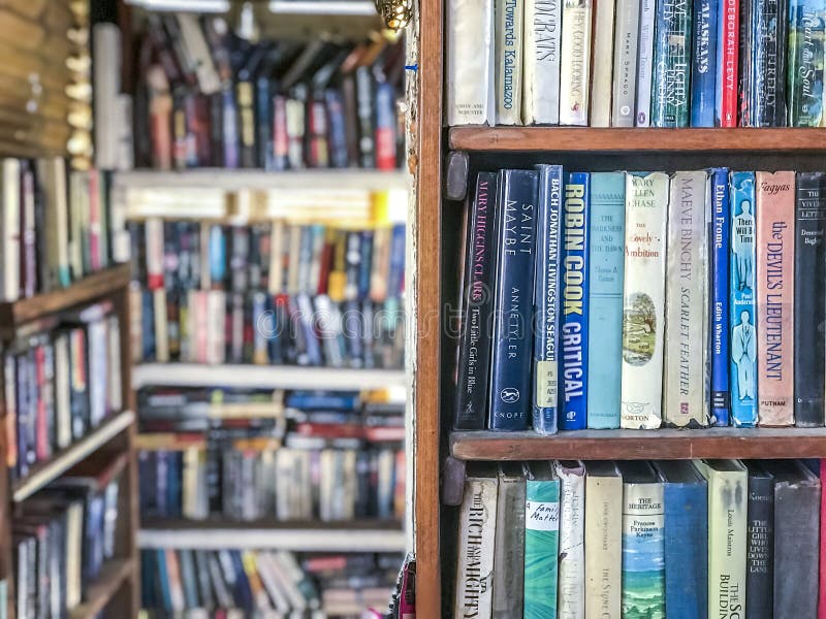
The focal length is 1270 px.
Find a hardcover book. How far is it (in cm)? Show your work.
Location: (546, 299)
Opposite edges: (544, 433), (550, 165)
Apparent size = sqrt((550 - 544)**2 + (433 - 165)**2) = 268 px
Actual size ~ 22.7 cm
Distance = focal length * actual size / apparent size = 1270 * 22.7 / 268 = 107.6 cm
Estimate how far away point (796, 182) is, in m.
1.07
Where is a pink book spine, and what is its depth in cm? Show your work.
Location: (774, 298)
Opposite edges: (776, 172), (776, 424)
Apparent size = 424 - 172 = 252 px
Actual size ~ 21.4 cm
Distance = focal length * actual size / apparent size = 1270 * 21.4 / 252 = 107.8 cm
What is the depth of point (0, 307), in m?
1.44
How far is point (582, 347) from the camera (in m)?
1.08
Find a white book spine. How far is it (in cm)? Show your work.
Location: (644, 300)
Opposite edges: (640, 426), (646, 174)
Apparent size = sqrt((646 - 640)**2 + (426 - 174)**2) = 252 px
Actual size ~ 21.4 cm
Distance = focal length * actual size / apparent size = 1270 * 21.4 / 252 = 107.8 cm
